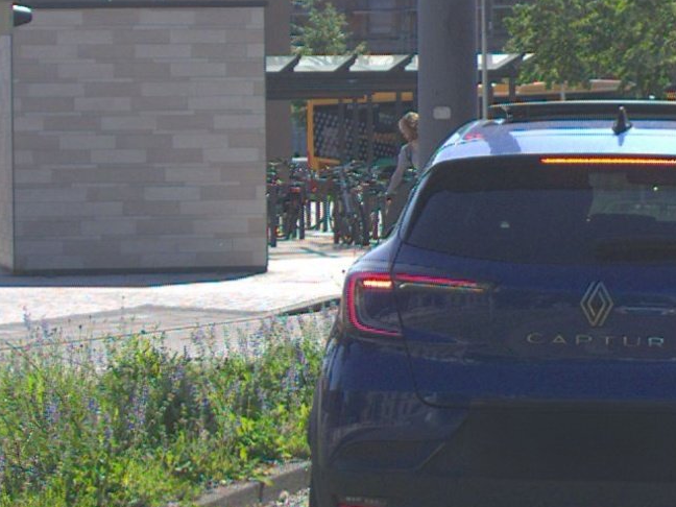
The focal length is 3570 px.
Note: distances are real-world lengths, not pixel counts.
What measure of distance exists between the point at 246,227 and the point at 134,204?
48.4 inches

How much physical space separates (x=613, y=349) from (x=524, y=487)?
46cm

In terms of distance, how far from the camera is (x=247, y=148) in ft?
125

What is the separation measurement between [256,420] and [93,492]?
74.1 inches

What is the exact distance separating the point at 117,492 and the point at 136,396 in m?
1.57

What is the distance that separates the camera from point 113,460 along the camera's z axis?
13.0 m

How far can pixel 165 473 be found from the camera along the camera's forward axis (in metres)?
13.2

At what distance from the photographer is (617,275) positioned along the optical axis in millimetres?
10118

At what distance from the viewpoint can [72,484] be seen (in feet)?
43.6

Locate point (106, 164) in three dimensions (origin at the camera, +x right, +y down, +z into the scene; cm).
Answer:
(-245, -93, 3781)

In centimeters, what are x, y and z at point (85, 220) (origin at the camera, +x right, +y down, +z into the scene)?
(-268, -34, 3778)

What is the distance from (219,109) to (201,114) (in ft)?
0.64

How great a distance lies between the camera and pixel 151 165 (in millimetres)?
37891

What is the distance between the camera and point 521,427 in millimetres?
10189

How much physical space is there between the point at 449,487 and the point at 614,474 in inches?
19.2

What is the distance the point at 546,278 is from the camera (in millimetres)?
10226

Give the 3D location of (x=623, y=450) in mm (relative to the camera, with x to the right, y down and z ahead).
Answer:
(811, 556, 10176)

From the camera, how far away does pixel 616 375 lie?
10.1 m
